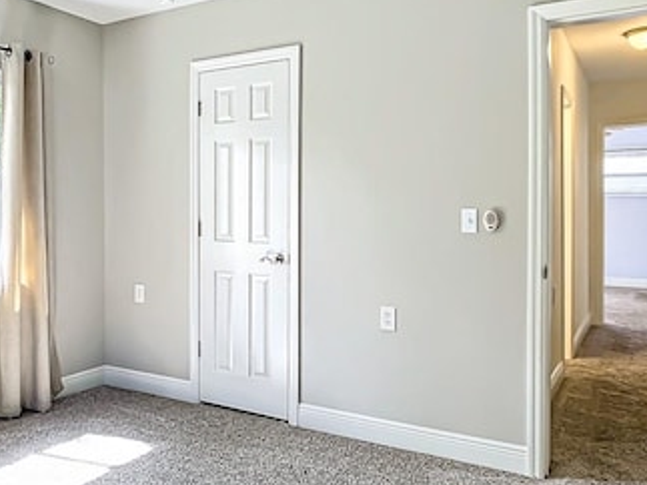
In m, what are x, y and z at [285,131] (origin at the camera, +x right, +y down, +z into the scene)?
(-0.23, -0.65, 3.91)

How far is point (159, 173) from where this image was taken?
14.3 ft

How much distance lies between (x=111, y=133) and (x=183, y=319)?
1399 millimetres

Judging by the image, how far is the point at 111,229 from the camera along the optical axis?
15.0 ft

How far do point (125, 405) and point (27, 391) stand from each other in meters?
0.61

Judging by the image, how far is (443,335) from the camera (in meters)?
3.57

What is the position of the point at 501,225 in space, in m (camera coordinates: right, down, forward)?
(0.82, -0.09, 3.42)

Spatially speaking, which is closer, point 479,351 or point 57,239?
point 479,351

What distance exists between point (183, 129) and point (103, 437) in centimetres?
196

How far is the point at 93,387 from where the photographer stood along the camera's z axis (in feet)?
14.7

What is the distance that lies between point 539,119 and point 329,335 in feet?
5.10

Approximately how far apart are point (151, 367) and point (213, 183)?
4.40 feet

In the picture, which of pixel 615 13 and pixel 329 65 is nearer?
pixel 615 13

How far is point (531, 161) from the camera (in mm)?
3338

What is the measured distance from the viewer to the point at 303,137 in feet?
12.7

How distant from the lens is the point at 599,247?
7845 mm

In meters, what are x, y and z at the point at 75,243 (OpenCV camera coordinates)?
(-1.68, 0.01, 4.34)

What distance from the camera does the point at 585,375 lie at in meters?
5.55

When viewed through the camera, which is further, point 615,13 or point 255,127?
point 255,127

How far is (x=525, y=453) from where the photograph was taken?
342 cm

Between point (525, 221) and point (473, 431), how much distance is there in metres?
1.06
